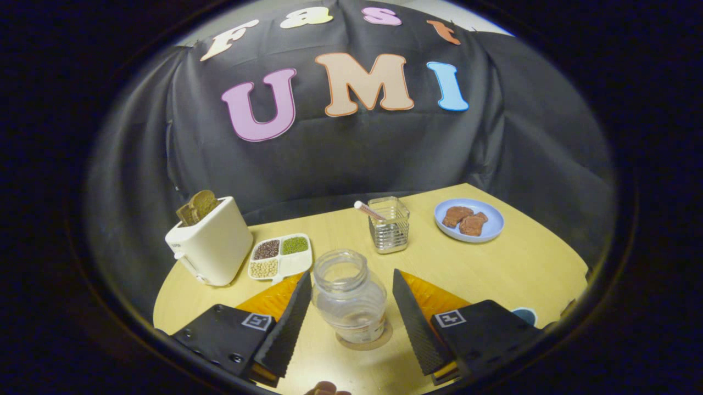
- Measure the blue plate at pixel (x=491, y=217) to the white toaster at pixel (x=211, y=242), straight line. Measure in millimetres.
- About 723 millimetres
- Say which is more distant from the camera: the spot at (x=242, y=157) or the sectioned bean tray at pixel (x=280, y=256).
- The spot at (x=242, y=157)
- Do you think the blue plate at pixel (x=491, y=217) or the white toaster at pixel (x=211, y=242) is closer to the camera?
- The white toaster
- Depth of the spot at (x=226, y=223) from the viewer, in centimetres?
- About 33.2 centimetres
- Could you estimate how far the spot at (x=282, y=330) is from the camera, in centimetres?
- About 6.3 centimetres
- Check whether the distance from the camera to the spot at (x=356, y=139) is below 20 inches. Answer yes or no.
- No
